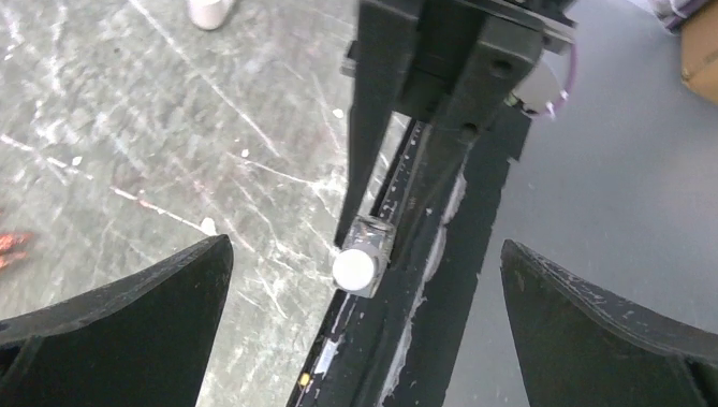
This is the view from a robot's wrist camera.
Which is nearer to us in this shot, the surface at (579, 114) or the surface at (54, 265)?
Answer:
surface at (54, 265)
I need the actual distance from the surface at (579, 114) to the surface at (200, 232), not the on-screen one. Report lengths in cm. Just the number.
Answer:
46.3
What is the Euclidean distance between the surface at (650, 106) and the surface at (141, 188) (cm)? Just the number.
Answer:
62.8
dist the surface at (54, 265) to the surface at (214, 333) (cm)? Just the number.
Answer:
32.0
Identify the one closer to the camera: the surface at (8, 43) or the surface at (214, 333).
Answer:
surface at (214, 333)
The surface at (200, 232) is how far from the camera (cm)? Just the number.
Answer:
41.8
